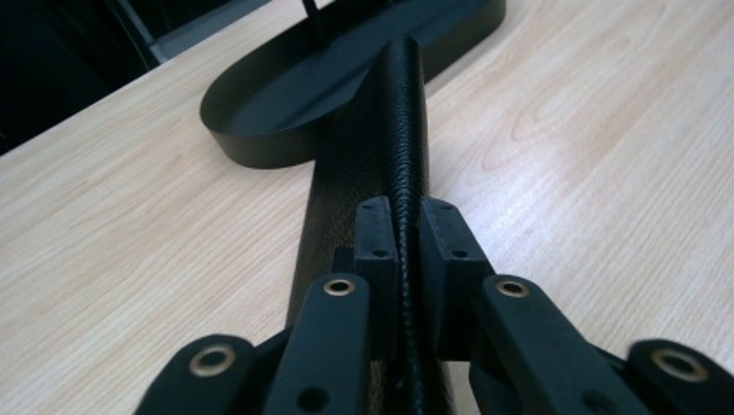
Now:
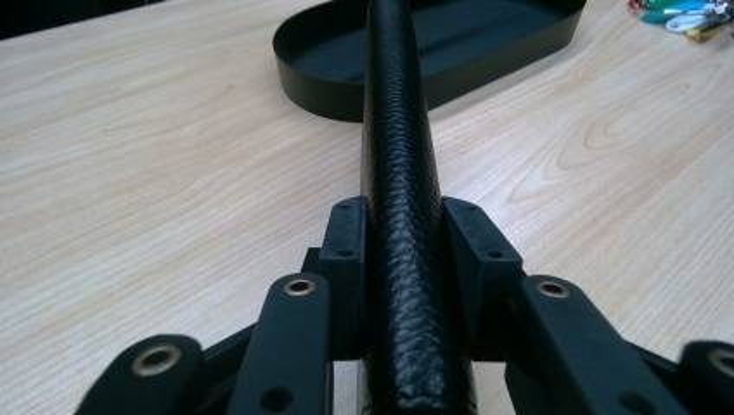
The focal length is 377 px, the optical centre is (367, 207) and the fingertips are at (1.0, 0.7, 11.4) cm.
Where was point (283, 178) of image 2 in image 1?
[217, 242]
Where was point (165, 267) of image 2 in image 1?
[111, 356]
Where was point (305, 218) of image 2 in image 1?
[235, 280]
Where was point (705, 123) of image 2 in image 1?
[645, 80]
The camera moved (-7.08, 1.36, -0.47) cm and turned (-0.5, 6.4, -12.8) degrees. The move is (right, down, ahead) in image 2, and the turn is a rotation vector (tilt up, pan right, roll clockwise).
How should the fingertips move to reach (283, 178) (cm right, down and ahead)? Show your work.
Same point in image 1: (217, 242)
Lens distortion: small
Corrected for the turn = (217, 242) rotated by (0.5, -6.4, 12.8) degrees = (162, 200)
Disparity in x = 162 - 283 = -121 px
Pixels from centre = 162 - 367 = -205 px
Depth = (focal length × move right - pixels from centre × move ahead) / disparity = (377 × (-7.08) - (-205) × (-0.47)) / (-121) = (-2669.16 - 96.35) / (-121) = -2765.51 / (-121) = 22.9 cm
Right of the camera = (x - centre x) × depth / focal length = (283 - 367) × 22.9 / 377 = -5.1 cm
Down from the camera = (y - centre y) × depth / focal length = (178 - 207) × 22.9 / 377 = -1.8 cm
From the fingertips = (right, down, depth) - fingertips = (-5.1, -1.8, 22.9) - (1.0, 0.7, 11.4) = (-6.1, -2.5, 11.5) cm
Between the fingers? no
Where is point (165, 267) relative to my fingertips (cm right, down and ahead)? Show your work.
Same point in image 1: (111, 356)
Lens distortion: small
Corrected for the turn = (111, 356) rotated by (0.5, -6.4, 12.8) degrees = (15, 295)
Disparity in x = 15 - 165 = -150 px
Pixels from centre = 15 - 367 = -352 px
Depth = (focal length × move right - pixels from centre × move ahead) / disparity = (377 × (-7.08) - (-352) × (-0.47)) / (-150) = (-2669.16 - 165.44) / (-150) = -2834.6 / (-150) = 18.9 cm
Right of the camera = (x - centre x) × depth / focal length = (165 - 367) × 18.9 / 377 = -10.1 cm
Down from the camera = (y - centre y) × depth / focal length = (267 - 207) × 18.9 / 377 = 3.0 cm
From the fingertips = (right, down, depth) - fingertips = (-10.1, 3.0, 18.9) - (1.0, 0.7, 11.4) = (-11.1, 2.3, 7.5) cm
Between the fingers? no
